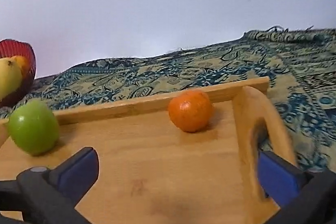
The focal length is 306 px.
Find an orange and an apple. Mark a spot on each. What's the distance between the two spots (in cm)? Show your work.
Orange: pixel (191, 111), depth: about 27.9 cm
Apple: pixel (33, 122), depth: about 29.7 cm
Gap across the image: about 16.7 cm
Depth gap = 29.7 - 27.9 = 1.8 cm
Distance = sqrt(gap across the image^2 + depth gap^2) = sqrt(16.7^2 + 1.8^2) = 16.8 cm
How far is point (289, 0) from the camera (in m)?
0.642
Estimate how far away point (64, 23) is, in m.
0.714
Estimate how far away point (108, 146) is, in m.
0.301
